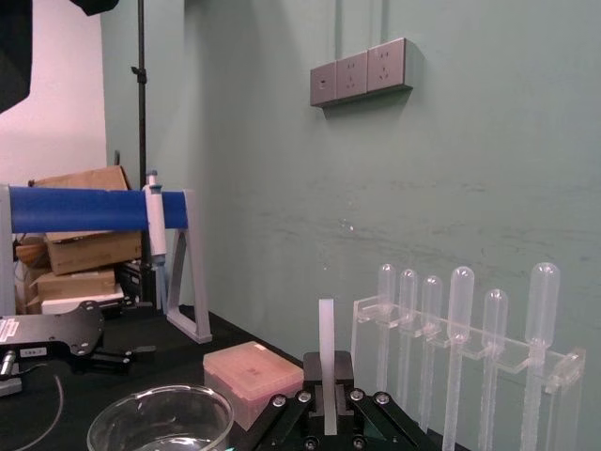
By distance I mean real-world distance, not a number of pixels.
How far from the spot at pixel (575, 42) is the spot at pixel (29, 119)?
259.4 centimeters.
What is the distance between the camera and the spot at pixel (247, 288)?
121.2 centimeters.
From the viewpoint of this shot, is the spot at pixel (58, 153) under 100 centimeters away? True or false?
False.
